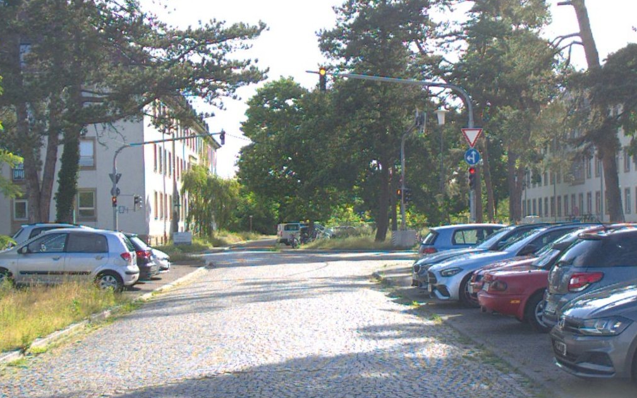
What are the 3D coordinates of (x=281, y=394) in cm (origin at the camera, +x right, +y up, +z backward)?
(-33, -167, -912)

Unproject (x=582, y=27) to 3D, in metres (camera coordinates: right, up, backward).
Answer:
(11.02, 6.84, -42.78)

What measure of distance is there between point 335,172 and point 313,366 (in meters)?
55.5

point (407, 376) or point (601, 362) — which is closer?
point (601, 362)

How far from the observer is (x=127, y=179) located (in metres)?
72.3

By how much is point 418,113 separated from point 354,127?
16.1 feet

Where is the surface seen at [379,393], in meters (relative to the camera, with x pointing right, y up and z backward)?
(0.55, -1.69, -9.26)

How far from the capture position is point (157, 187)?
78640 millimetres

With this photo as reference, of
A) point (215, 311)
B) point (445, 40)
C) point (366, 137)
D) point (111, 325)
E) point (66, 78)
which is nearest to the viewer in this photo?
point (111, 325)

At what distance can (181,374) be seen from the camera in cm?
1071

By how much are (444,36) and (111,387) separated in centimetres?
5525

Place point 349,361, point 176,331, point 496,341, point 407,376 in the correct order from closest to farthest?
point 407,376, point 349,361, point 496,341, point 176,331

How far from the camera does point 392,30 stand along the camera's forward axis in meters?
63.1

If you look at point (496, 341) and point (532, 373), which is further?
point (496, 341)

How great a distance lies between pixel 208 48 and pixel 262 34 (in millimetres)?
2889

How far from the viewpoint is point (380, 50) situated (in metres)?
64.7

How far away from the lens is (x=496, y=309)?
14.8 metres

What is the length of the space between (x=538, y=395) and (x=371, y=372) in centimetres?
192

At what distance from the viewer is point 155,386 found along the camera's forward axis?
998cm

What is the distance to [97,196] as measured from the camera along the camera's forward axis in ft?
237

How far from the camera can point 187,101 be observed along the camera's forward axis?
4624 cm

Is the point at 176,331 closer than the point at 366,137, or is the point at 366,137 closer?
the point at 176,331

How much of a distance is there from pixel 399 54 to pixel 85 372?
54.1 metres
